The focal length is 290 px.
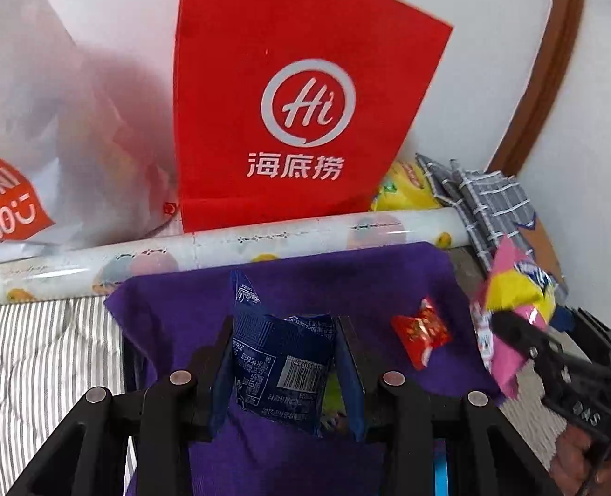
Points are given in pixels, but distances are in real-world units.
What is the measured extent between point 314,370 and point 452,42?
500 mm

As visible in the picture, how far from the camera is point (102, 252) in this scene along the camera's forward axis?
20.1cm

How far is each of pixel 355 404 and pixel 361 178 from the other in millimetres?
266

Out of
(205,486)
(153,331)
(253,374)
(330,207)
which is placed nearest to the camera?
(253,374)

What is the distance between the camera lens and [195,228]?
28.7 centimetres

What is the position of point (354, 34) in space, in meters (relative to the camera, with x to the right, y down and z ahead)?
(0.042, -0.169, 0.178)

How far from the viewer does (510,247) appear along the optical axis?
0.604 ft

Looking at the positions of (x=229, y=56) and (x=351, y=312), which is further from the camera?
(x=351, y=312)

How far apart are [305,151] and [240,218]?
98 millimetres

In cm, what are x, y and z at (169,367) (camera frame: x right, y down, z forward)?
(-10.4, 9.3, 19.1)

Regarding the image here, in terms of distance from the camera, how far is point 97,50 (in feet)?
0.64

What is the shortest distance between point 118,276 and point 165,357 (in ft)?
0.25

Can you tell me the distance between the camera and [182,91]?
17.9 cm

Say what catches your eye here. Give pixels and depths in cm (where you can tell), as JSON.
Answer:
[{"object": "white plastic Miniso bag", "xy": [11, 158]}, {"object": "red paper bag", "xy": [296, 97], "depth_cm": 21.4}, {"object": "small red wrapped candy", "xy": [422, 335], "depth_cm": 24.7}, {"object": "rolled printed sheet", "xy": [207, 251], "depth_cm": 23.4}, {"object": "purple cloth", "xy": [328, 279], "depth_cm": 28.2}, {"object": "small dark blue snack packet", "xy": [282, 367], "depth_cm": 9.2}]

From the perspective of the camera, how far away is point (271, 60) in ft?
0.60

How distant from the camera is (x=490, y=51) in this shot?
0.35 meters

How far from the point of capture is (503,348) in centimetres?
14.4

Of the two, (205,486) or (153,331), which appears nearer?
(205,486)
